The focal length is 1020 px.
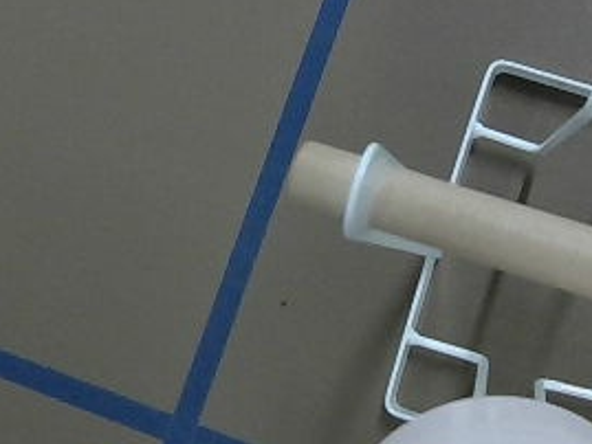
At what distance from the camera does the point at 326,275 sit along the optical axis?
0.38 meters

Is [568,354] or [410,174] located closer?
[410,174]

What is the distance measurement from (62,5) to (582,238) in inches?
11.03

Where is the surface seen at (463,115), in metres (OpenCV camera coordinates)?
(0.062, -0.039, 0.371)

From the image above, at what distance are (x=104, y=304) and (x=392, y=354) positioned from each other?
0.367 feet

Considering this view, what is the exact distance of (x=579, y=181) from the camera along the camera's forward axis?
0.36 m

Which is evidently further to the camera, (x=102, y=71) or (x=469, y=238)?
(x=102, y=71)

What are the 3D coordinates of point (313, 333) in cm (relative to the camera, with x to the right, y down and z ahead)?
(0.7, 4.1, 37.9)

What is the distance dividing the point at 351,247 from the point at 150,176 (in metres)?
0.08

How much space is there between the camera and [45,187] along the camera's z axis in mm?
410

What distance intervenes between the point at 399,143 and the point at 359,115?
19 mm

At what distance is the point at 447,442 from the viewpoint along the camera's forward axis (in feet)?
0.58

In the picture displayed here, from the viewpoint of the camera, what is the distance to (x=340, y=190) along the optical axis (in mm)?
202

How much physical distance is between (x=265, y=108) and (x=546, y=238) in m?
0.21

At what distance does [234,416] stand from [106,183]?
102 mm

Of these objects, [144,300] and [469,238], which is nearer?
[469,238]

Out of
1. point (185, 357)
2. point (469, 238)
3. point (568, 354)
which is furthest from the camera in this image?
point (185, 357)

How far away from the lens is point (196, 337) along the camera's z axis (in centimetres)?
39.0

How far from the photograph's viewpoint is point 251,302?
0.39m

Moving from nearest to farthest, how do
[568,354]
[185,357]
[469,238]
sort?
[469,238]
[568,354]
[185,357]

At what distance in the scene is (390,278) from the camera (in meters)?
0.37

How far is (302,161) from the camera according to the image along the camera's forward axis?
20.7cm

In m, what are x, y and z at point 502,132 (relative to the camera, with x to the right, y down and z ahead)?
(0.075, -0.033, 0.366)
